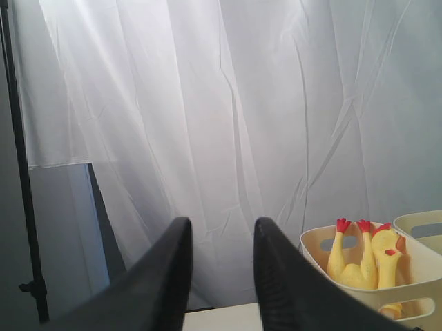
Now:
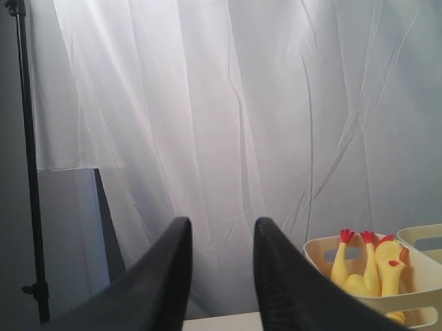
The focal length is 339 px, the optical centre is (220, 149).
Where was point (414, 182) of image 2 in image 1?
[410, 168]
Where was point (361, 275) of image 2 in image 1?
[358, 265]
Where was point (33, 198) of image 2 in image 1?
[25, 196]
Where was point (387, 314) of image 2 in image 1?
[384, 305]
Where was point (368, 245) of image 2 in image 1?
[364, 234]
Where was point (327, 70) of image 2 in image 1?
[321, 57]
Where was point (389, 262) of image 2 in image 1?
[386, 251]
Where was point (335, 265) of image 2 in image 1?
[332, 254]
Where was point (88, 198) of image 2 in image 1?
[83, 192]
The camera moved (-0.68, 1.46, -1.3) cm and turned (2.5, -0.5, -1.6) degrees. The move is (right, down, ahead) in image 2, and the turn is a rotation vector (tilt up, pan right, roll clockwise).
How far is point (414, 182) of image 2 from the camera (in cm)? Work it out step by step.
In image 1: (410, 168)
Lens distortion: small
With the camera's turn undone = (410, 168) rotated by (-2.5, 0.5, 1.6) degrees = (414, 188)
Shift in y = 188 - 182 = 6 px, too small to triangulate
Estimated depth ~ 81.1 cm
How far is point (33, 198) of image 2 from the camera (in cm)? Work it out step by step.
In image 1: (25, 196)
Lens distortion: small
With the camera's turn undone = (25, 196) rotated by (-2.5, 0.5, 1.6) degrees = (26, 205)
Shift in x = 26 - 33 = -7 px, too small to triangulate
Estimated depth ~ 81.9 cm
